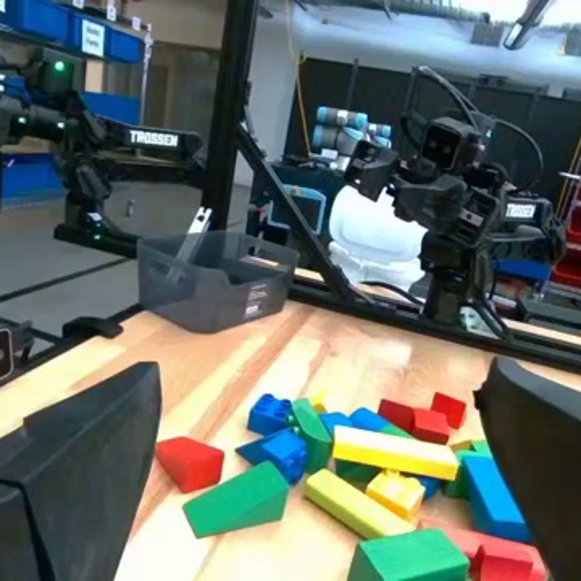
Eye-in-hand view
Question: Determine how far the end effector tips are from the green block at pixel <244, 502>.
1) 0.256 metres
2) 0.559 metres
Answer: 1

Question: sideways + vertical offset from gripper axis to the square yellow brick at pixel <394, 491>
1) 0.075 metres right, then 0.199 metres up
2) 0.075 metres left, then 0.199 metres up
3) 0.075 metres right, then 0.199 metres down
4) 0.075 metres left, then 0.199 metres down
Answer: 3

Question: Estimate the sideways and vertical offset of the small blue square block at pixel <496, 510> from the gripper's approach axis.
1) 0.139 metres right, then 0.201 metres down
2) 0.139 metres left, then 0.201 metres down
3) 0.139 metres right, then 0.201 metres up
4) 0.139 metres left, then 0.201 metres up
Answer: 1

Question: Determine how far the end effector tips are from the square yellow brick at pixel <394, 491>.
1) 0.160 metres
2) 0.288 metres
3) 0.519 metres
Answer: 2

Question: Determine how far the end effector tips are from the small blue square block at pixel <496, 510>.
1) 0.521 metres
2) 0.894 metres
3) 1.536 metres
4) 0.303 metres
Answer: 4

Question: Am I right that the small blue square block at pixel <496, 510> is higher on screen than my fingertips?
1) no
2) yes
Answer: 1

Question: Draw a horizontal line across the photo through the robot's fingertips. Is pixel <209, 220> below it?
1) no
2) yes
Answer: 1

